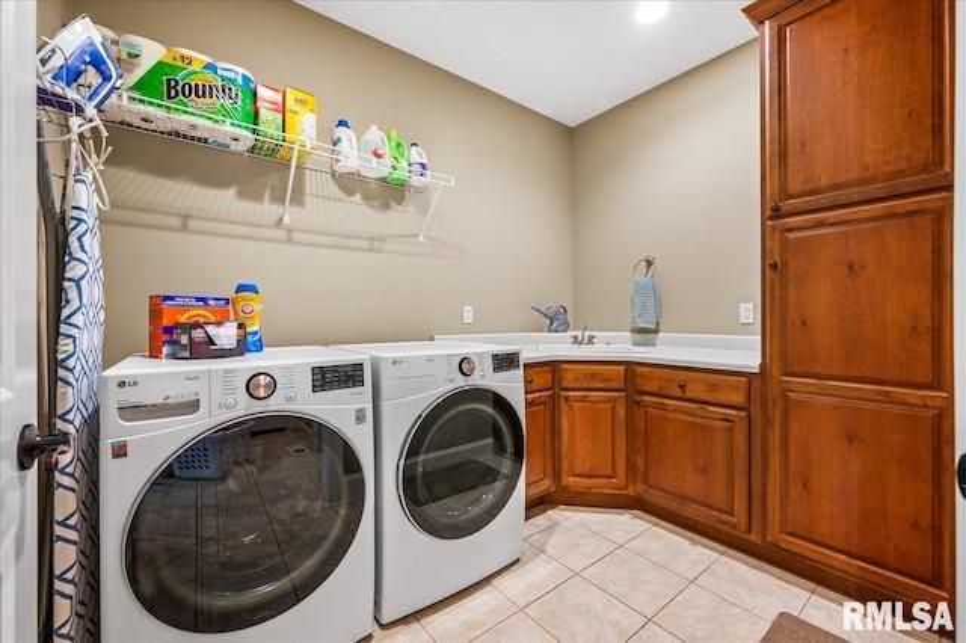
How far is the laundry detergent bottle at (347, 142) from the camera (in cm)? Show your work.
Opposite edges: (345, 119), (345, 173)
True size: about 25.5 cm
Apparent size = 173 - 119 = 54 px
Focal length: about 440 px
Distance from the camera = focal length * true size / apparent size = 440 * 25.5 / 54 = 207.8 cm
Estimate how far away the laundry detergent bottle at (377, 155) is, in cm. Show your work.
Opposite edges: (374, 125), (375, 179)
True size: about 26.6 cm
Apparent size = sqrt((375 - 374)^2 + (179 - 125)^2) = 54 px
Distance from the camera = focal length * true size / apparent size = 440 * 26.6 / 54 = 216.7 cm
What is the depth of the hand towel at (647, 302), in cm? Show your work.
Opposite edges: (646, 275), (646, 329)
True size: about 33.5 cm
Apparent size = 329 - 275 = 54 px
Distance from the camera = focal length * true size / apparent size = 440 * 33.5 / 54 = 273.0 cm
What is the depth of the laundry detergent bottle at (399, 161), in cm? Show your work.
Opposite edges: (397, 131), (396, 185)
True size: about 27.7 cm
Apparent size = sqrt((397 - 396)^2 + (185 - 131)^2) = 54 px
Distance from the camera = focal length * true size / apparent size = 440 * 27.7 / 54 = 225.7 cm
